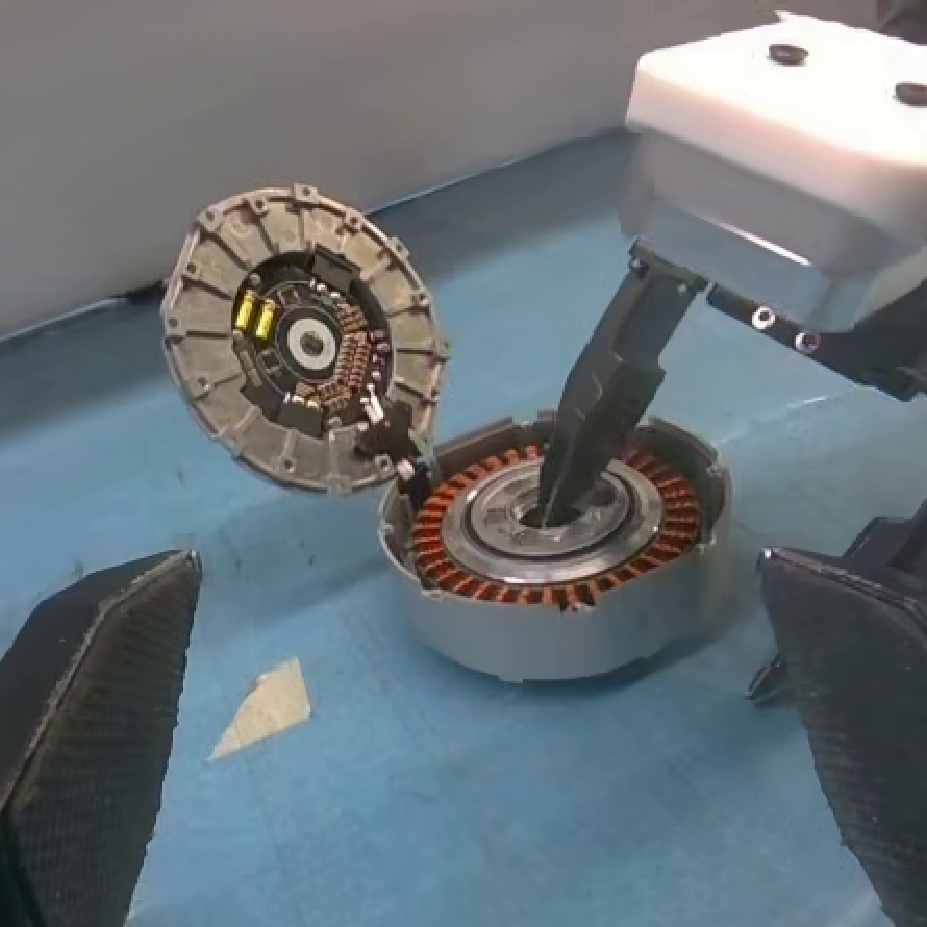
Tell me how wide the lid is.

87 mm.

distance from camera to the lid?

244 mm.

